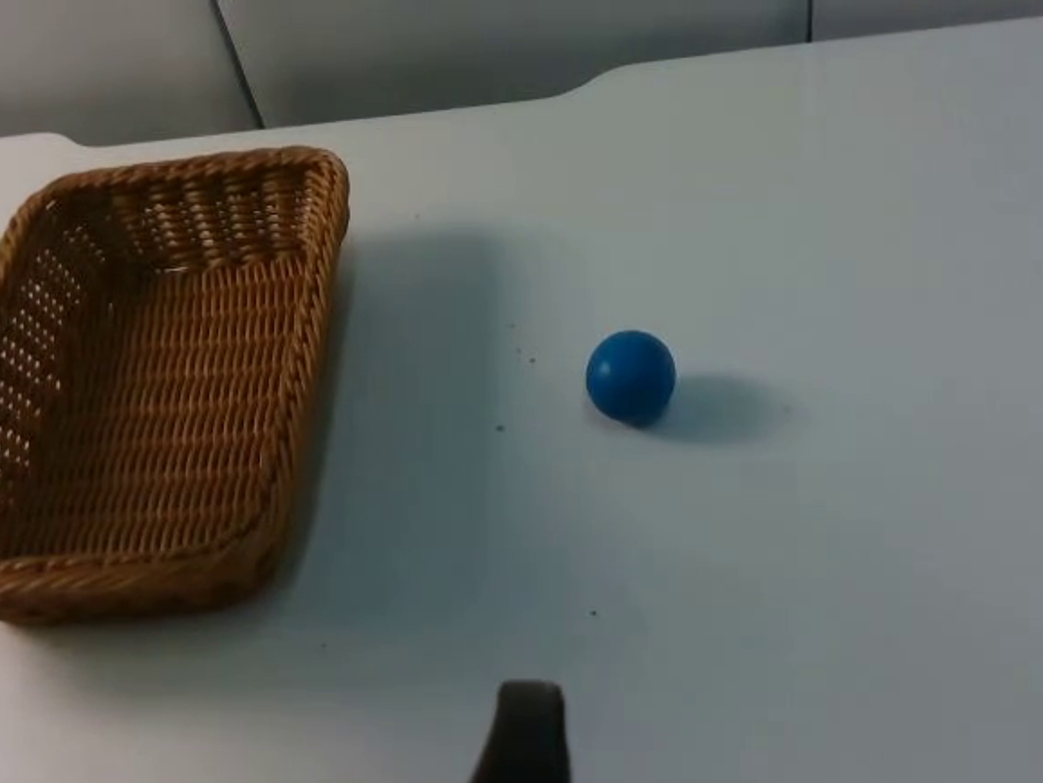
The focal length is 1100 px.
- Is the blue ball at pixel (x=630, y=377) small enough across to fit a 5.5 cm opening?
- Yes
